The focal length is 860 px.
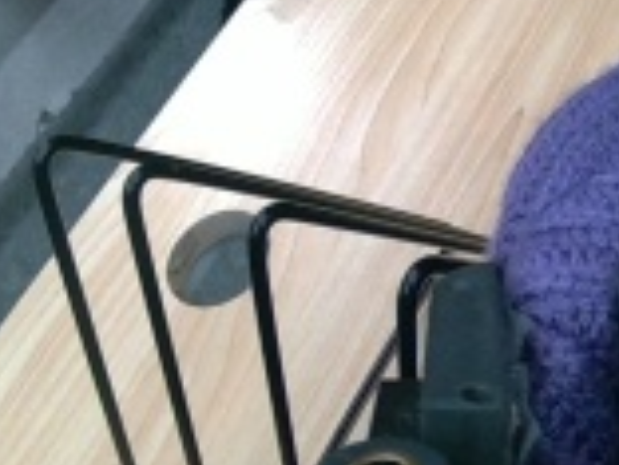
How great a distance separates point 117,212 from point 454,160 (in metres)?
0.16

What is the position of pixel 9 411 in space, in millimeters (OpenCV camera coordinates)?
(-124, 77, 390)

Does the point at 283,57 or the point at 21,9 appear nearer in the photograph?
the point at 283,57

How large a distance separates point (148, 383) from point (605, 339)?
0.985ft

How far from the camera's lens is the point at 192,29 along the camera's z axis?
4.759ft

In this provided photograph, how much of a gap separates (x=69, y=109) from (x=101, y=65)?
0.09 m

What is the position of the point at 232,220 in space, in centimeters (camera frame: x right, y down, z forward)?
(-3.3, -0.5, 40.3)

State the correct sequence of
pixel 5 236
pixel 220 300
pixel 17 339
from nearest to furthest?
pixel 220 300 → pixel 17 339 → pixel 5 236

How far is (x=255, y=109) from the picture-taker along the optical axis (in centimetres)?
43.6

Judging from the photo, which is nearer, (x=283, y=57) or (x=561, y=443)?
(x=561, y=443)

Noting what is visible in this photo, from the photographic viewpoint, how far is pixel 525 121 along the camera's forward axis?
371 millimetres

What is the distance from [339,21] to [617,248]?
0.36m

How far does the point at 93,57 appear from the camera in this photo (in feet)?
4.91

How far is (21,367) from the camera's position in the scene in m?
0.40

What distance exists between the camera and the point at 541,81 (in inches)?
14.93

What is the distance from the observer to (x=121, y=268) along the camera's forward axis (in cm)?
41.2

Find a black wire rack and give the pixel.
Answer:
(160, 335)

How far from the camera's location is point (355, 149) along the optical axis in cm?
39.8
